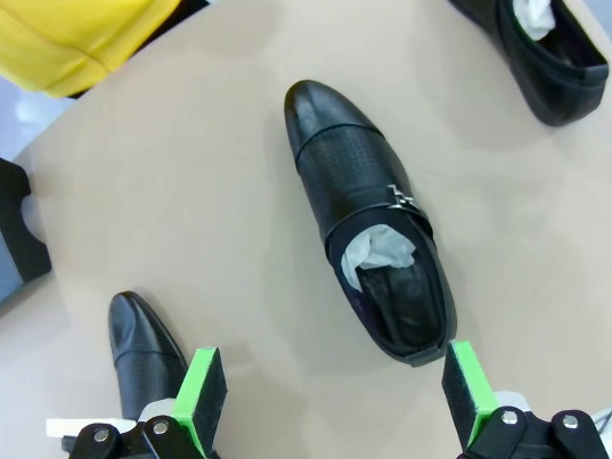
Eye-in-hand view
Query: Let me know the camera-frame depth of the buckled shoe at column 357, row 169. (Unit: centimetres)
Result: about 32.5 cm
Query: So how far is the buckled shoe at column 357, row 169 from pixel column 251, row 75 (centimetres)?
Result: about 18.4 cm
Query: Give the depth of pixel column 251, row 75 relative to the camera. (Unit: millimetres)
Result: about 424 mm
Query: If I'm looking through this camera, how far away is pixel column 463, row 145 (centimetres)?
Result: about 36.6 cm
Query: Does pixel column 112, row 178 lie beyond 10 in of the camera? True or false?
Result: true
